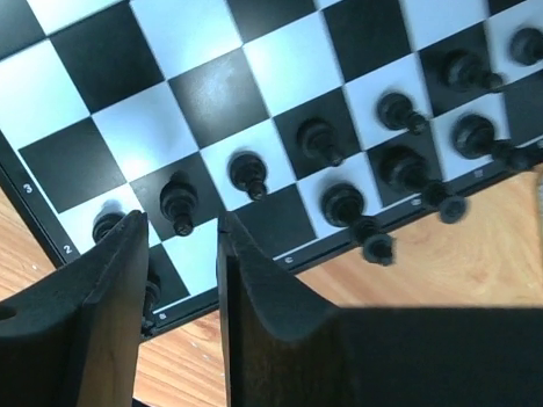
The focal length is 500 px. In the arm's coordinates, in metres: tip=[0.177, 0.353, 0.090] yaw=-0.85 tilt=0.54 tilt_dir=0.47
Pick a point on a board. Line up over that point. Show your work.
Board: at (143, 21)
Spot straight below the gripper: (167, 160)
Offset right in the picture ≈ -0.008 m
Offset up in the picture ≈ 0.054 m
Picture right, in the arm's axes = (cos(yaw), sin(yaw)) = (cos(-0.85), sin(-0.85)) = (0.660, -0.751)
Picture up, in the arm's axes = (-sin(yaw), cos(yaw)) = (0.751, 0.660)
Move = offset right × picture right + offset up × picture up = -0.008 × (0.660, -0.751) + 0.054 × (0.751, 0.660) = (0.035, 0.042) m
Target = tip + move = (0.177, 0.353) + (0.035, 0.042) = (0.212, 0.395) m
Distance to move = √(0.035² + 0.042²) = 0.055 m
Already lined up (within 0.02 m)? 0.055 ≥ 0.02, so no
